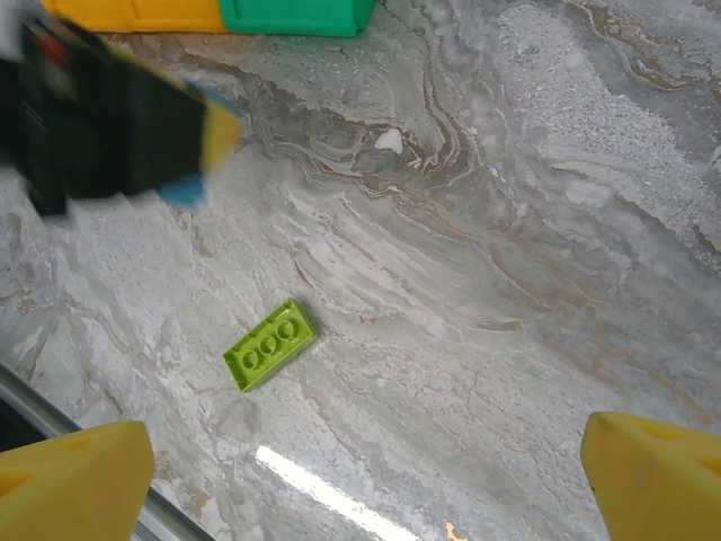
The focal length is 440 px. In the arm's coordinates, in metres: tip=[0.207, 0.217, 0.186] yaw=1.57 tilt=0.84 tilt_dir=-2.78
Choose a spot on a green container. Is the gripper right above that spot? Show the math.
Green container: at (306, 17)
Spot straight below the gripper: (479, 423)
Gap right in the picture ≈ -0.085 m
Gap up in the picture ≈ 0.279 m
Picture right, in the arm's axes = (cos(yaw), sin(yaw)) = (cos(1.57), sin(1.57)) = (0.001, 1.000)
Picture up, in the arm's axes = (-sin(yaw), cos(yaw)) = (-1.000, 0.001)
Move = gap right × picture right + gap up × picture up = -0.085 × (0.001, 1.000) + 0.279 × (-1.000, 0.001) = (-0.279, -0.085) m
Goal = tip + move = (0.207, 0.217) + (-0.279, -0.085) = (-0.072, 0.132) m
Distance to move = √((-0.279)² + (-0.085)²) = 0.292 m
Lined up (within 0.02 m)? 0.292 ≥ 0.02, so no
